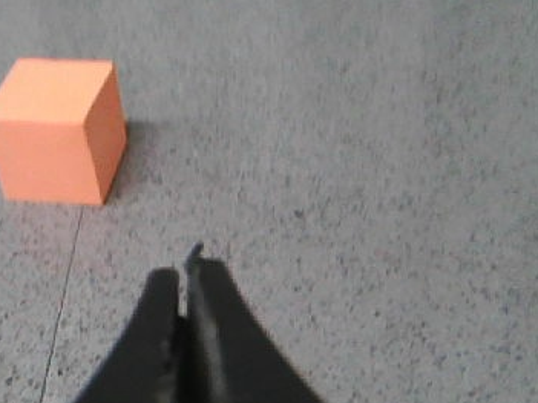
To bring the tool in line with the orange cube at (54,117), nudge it left.
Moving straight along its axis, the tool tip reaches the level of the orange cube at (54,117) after 28 centimeters.
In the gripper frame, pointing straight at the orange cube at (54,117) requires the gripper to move down.
